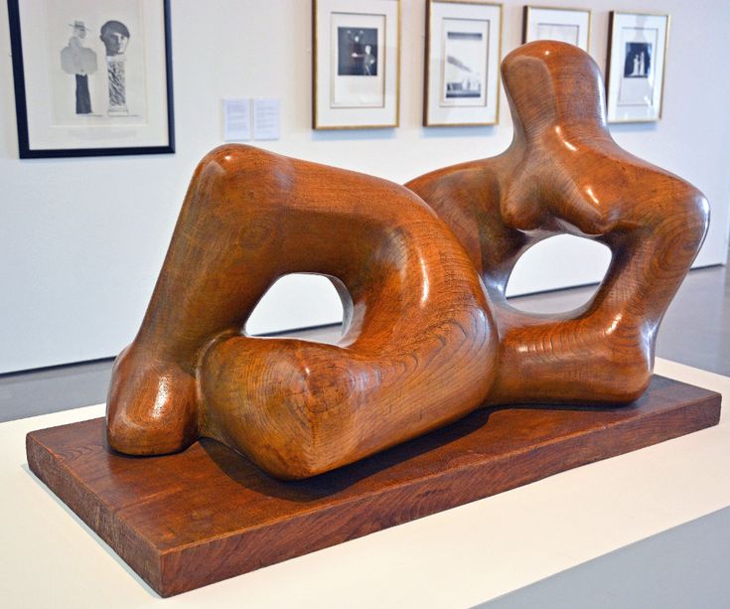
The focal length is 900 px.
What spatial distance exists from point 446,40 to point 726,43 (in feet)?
7.13

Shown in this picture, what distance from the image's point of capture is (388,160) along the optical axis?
403 centimetres

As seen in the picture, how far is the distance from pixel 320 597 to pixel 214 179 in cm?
49

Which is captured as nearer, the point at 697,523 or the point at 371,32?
the point at 697,523

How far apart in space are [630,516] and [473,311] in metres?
0.32

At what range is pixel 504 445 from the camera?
3.98 ft

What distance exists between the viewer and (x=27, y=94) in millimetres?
3086

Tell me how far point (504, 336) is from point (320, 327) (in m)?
2.69

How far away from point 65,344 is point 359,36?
5.65 feet

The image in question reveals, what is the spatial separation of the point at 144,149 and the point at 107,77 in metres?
0.28

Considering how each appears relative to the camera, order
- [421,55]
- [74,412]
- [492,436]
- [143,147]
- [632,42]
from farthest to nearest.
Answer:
[632,42] → [421,55] → [143,147] → [74,412] → [492,436]

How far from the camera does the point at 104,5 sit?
10.4 feet

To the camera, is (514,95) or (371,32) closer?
(514,95)

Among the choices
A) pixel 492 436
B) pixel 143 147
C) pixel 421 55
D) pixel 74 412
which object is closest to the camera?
pixel 492 436

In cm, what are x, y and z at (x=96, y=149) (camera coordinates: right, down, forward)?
(-97, -56, 327)

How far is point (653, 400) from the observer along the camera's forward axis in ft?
4.65

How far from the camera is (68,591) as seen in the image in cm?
93

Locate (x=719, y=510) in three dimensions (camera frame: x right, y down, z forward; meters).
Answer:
(0.45, 0.26, 1.15)

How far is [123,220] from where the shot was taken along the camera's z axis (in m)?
3.38

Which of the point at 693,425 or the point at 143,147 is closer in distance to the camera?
the point at 693,425

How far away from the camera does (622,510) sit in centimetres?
115

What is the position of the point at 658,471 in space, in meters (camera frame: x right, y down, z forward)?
(0.41, 0.24, 1.27)

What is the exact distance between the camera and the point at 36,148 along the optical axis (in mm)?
3139
